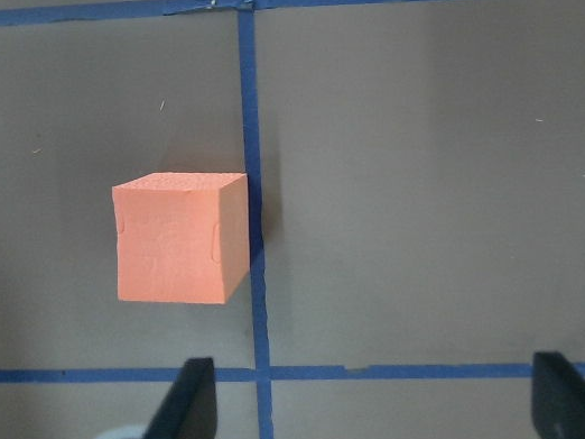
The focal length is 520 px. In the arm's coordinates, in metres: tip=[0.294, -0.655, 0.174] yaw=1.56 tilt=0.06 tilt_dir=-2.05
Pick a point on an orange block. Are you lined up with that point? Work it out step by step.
Orange block: at (184, 239)
Spot straight below the gripper: (367, 250)
Error right in the picture ≈ -0.095 m
Error up in the picture ≈ 0.020 m
Picture right, in the arm's axes = (cos(yaw), sin(yaw)) = (cos(1.56), sin(1.56)) = (0.011, 1.000)
Picture up, in the arm's axes = (-sin(yaw), cos(yaw)) = (-1.000, 0.011)
Move = error right * picture right + error up * picture up = -0.095 * (0.011, 1.000) + 0.020 * (-1.000, 0.011) = (-0.021, -0.095) m
Goal = tip + move = (0.294, -0.655) + (-0.021, -0.095) = (0.273, -0.750) m
Length of the move = sqrt((-0.021)^2 + (-0.095)^2) = 0.097 m
Lined up (within 0.02 m)? 0.097 >= 0.02, so no
